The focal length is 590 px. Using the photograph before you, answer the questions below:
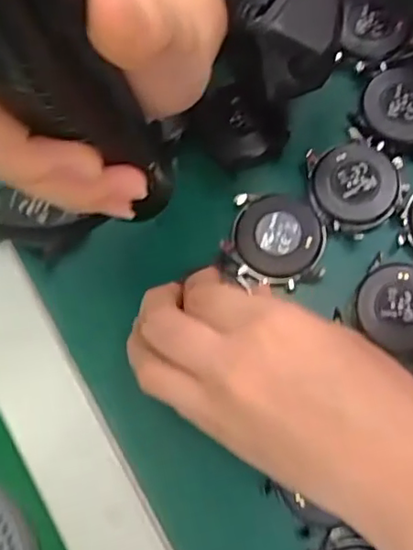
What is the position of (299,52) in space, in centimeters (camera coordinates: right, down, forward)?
(3.8, -8.7, 24.0)

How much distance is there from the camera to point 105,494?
27.8cm

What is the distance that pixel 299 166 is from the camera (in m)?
0.314

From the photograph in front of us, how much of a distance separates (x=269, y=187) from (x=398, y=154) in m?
0.069

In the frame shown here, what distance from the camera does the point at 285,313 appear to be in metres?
0.217

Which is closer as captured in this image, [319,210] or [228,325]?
[228,325]

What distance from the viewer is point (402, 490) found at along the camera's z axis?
192 millimetres

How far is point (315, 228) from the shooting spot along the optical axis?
0.291 meters

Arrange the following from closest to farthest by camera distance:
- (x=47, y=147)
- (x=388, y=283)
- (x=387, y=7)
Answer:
(x=47, y=147), (x=388, y=283), (x=387, y=7)

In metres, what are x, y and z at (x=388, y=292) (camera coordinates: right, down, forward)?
(0.087, 0.009, 0.277)

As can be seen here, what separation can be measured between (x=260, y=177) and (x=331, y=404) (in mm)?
143

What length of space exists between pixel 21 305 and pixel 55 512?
0.100 metres

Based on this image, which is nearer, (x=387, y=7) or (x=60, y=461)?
(x=60, y=461)

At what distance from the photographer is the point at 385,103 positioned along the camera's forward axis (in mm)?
303

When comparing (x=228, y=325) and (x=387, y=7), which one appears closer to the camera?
(x=228, y=325)

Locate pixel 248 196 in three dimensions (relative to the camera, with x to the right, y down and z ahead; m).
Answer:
(0.022, -0.039, 0.303)

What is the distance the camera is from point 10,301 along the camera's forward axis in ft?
0.979

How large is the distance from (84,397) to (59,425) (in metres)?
0.017

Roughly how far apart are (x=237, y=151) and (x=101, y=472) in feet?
0.569

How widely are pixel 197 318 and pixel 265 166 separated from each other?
112 millimetres

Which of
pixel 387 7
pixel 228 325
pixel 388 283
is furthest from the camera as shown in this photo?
pixel 387 7

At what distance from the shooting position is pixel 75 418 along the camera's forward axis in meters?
0.285

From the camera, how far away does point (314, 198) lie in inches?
11.68
